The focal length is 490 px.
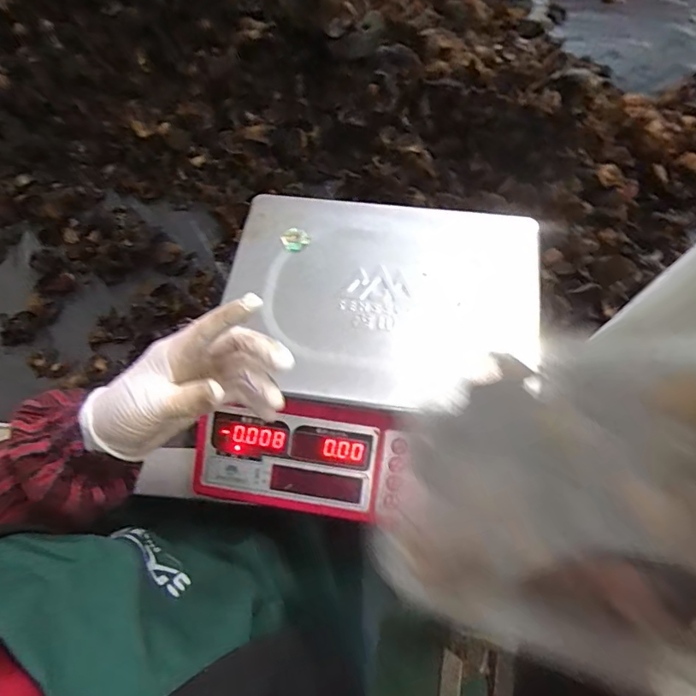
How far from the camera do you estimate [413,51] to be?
58.2 cm

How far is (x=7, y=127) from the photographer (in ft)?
2.323

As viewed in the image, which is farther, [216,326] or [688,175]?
[688,175]

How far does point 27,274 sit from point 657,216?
30.36 inches

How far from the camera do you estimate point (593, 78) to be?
550 millimetres

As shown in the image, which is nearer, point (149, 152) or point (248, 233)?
point (248, 233)

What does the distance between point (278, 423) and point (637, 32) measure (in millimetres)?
852

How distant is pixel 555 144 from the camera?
584 mm

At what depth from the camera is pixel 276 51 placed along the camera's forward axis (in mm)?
658

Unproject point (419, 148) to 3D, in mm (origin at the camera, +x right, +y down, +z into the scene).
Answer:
(90, -253, 622)

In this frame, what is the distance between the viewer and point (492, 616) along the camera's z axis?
20.7 centimetres

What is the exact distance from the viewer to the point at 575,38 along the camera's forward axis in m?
0.772

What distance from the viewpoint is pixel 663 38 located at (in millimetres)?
783

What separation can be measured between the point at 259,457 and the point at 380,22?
0.543 m

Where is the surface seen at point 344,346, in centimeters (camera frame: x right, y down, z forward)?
(-0.3, -0.1, 44.5)

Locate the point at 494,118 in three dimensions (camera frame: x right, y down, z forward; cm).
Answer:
(17.7, -27.8, 59.4)

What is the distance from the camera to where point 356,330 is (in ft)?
1.481

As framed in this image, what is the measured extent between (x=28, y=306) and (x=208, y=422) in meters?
0.316

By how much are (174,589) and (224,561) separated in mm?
87

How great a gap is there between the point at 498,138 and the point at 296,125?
10.38 inches

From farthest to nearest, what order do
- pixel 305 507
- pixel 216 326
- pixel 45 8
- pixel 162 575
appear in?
pixel 45 8 > pixel 305 507 > pixel 162 575 > pixel 216 326

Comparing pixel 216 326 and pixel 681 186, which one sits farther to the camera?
pixel 681 186

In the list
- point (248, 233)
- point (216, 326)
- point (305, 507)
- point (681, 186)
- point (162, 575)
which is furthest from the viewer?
point (681, 186)
